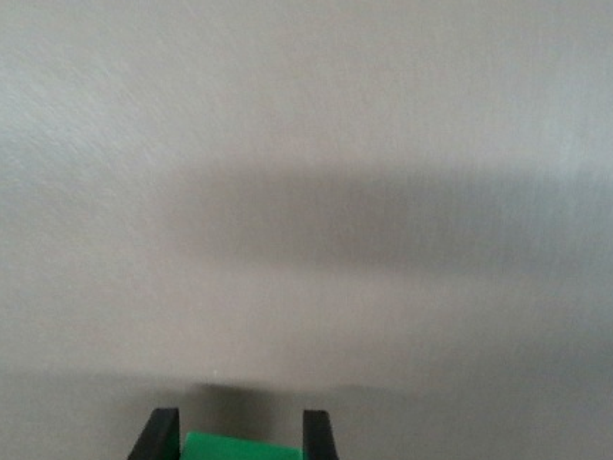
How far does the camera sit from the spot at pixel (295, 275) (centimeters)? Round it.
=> 17 cm
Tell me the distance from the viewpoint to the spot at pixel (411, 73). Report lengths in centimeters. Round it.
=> 17 cm
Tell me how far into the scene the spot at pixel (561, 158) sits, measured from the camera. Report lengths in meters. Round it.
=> 0.17 m
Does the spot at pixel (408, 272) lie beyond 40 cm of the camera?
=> nope
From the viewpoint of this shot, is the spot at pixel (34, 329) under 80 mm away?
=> nope
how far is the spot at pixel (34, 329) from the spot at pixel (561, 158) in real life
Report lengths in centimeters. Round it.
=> 17 cm
